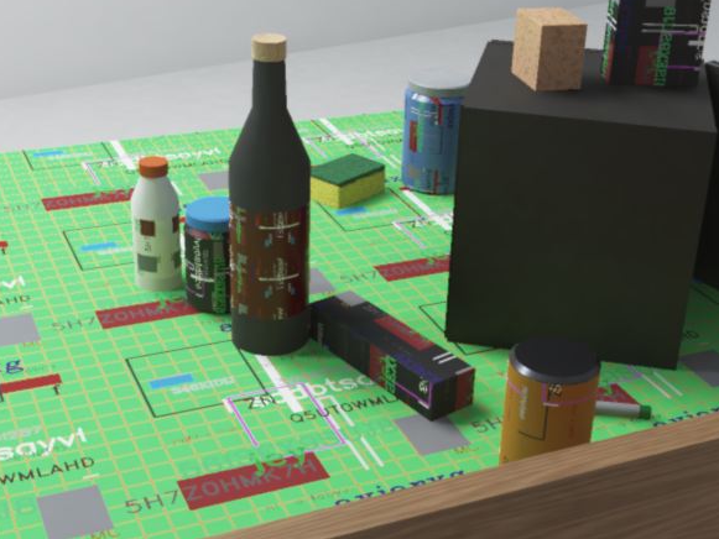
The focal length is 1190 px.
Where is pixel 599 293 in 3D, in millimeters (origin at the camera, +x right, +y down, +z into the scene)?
(229, 23, 1129)

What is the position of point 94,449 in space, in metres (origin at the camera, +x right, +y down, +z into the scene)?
(-0.221, 0.151, 1.007)

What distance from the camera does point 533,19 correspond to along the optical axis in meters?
1.118

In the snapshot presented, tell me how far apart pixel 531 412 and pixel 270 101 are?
36.1cm

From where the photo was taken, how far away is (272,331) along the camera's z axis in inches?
44.89

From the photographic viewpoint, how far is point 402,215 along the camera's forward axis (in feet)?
4.801

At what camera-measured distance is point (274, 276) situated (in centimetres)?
111.4

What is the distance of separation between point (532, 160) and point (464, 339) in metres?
0.202

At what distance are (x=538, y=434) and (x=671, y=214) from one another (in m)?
0.269

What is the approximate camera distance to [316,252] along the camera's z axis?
136.1 cm

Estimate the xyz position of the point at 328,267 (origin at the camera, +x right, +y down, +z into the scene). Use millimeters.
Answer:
(-34, -2, 1328)

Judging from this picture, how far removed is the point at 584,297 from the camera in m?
1.134

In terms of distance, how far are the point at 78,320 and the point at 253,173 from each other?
26.6cm

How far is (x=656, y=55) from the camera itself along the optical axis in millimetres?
1145

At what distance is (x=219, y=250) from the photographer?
3.888 ft

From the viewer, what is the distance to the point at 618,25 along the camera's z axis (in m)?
1.130

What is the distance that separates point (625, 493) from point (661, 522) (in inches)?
1.39
